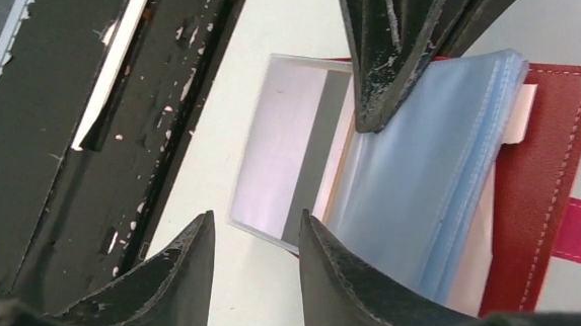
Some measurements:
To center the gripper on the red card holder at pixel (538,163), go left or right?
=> right
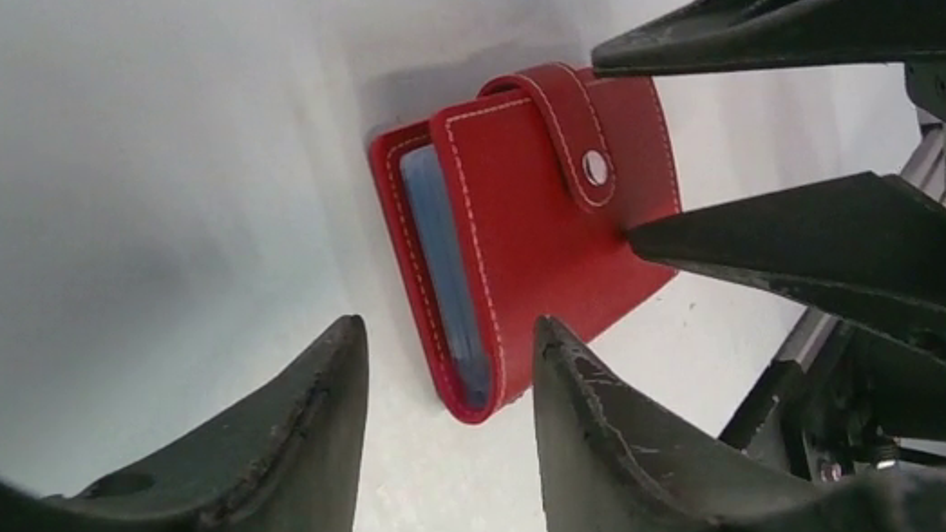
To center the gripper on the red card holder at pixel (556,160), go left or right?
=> right
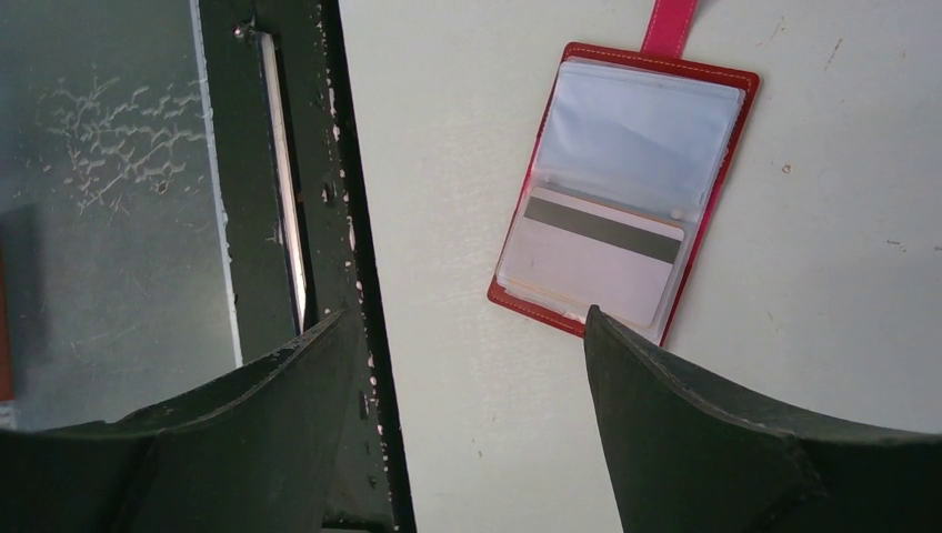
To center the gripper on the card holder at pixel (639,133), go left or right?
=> right
